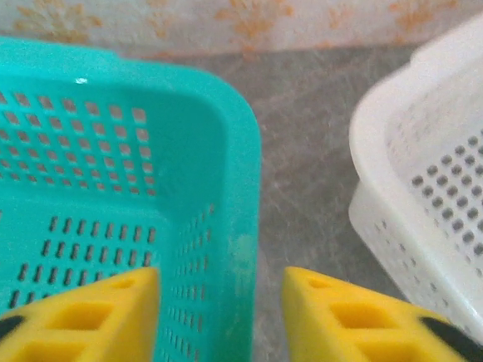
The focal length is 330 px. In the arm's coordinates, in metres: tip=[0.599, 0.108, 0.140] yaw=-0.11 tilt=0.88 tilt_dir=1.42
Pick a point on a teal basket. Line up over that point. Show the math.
Teal basket: at (238, 212)
Spot straight below the gripper: (220, 284)
Gap right in the picture ≈ 0.007 m
Gap up in the picture ≈ 0.023 m
Picture right, in the arm's axes = (cos(yaw), sin(yaw)) = (cos(-0.11), sin(-0.11)) = (0.994, -0.110)
Picture up, in the arm's axes = (-sin(yaw), cos(yaw)) = (0.110, 0.994)
Move = gap right × picture right + gap up × picture up = 0.007 × (0.994, -0.110) + 0.023 × (0.110, 0.994) = (0.009, 0.022) m
New position = tip + move = (0.599, 0.108) + (0.009, 0.022) = (0.608, 0.130) m
Length of the move = √(0.009² + 0.022²) = 0.024 m
Lined up already (within 0.02 m)? 0.024 ≥ 0.02, so no
